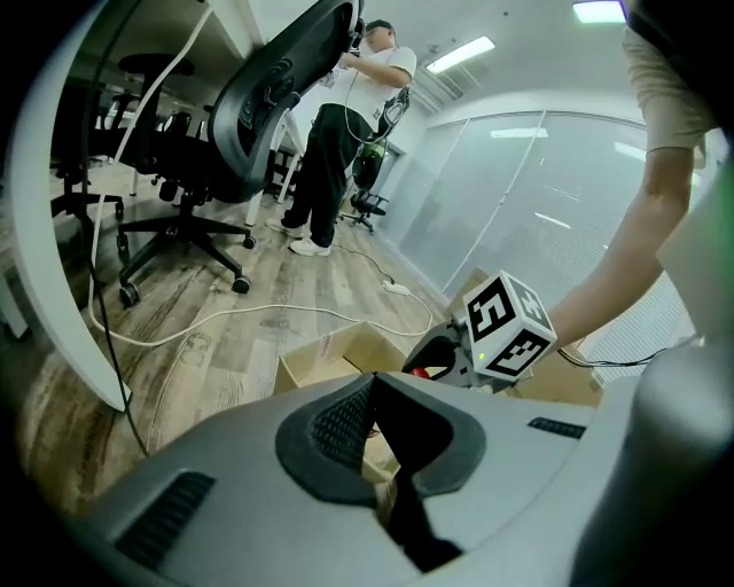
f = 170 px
1. Depth reading at the spot at pixel (373, 352)? Report lengths in mm. Roughly is fine.
512
2. Is the spot at pixel (345, 278) farther from the camera than the spot at pixel (399, 177)?
no
3. I'd like the distance from the camera to the spot at pixel (481, 275). Report lengths in mm. Roughly is fine.
1132
